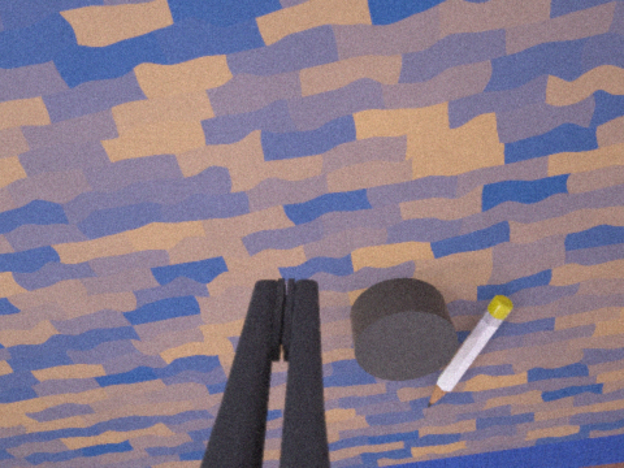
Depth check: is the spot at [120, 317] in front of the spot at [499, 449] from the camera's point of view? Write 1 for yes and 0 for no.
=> 1
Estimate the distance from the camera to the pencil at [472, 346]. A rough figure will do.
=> 27 cm
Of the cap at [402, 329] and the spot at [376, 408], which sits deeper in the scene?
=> The spot at [376, 408]
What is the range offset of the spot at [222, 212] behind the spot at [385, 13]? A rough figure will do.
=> 5 cm
